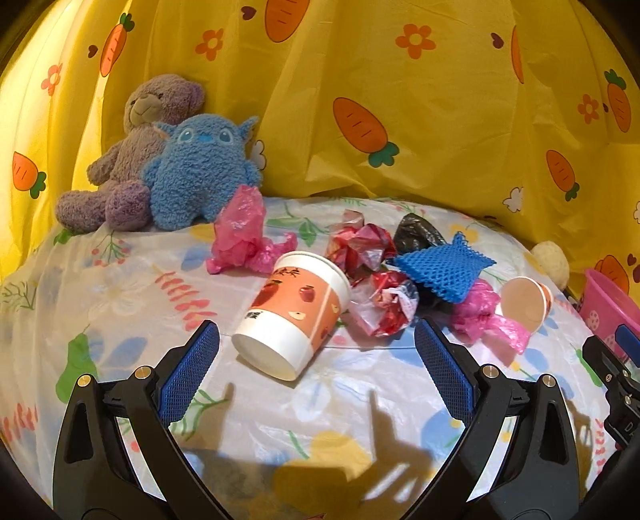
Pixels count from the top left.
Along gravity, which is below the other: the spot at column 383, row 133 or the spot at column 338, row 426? The spot at column 338, row 426
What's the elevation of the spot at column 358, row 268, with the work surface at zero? 1.0 inches
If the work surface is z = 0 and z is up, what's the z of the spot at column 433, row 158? 5.4 inches
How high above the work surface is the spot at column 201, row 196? 2.0 inches
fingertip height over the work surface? 2.8 inches
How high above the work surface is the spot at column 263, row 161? 3.5 inches
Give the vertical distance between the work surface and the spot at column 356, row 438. 0.0 inches
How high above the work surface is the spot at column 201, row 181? 2.9 inches
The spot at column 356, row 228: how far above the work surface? 2.5 inches
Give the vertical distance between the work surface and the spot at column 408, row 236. 1.6 inches
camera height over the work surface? 6.6 inches
